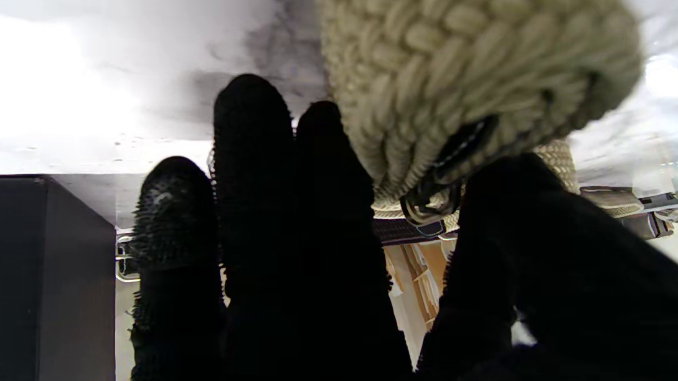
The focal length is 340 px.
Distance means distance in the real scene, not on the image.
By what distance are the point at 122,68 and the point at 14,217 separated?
9.7cm

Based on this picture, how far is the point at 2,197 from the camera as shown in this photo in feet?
0.431

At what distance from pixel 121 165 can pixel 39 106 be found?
0.050 m

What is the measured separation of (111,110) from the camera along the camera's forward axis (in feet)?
0.320

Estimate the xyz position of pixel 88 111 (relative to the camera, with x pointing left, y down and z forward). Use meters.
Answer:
(0.070, -0.022, 0.097)

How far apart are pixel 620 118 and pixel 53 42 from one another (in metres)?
0.216

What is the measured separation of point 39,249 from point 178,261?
0.078m

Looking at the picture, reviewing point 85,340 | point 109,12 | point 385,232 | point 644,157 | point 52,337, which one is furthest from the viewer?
point 385,232

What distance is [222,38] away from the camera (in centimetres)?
7.4

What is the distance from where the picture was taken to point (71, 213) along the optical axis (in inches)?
6.59

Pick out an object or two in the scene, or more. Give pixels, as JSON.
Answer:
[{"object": "tan belt", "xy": [478, 75]}]

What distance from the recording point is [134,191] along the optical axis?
0.178 metres

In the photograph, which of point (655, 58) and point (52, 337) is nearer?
point (655, 58)

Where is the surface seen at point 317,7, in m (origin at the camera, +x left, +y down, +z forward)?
(0.004, -0.036, 0.067)

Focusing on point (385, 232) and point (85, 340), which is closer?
point (85, 340)

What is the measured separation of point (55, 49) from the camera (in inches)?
2.80

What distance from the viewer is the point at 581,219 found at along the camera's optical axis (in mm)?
63

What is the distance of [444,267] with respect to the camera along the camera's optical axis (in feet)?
3.472
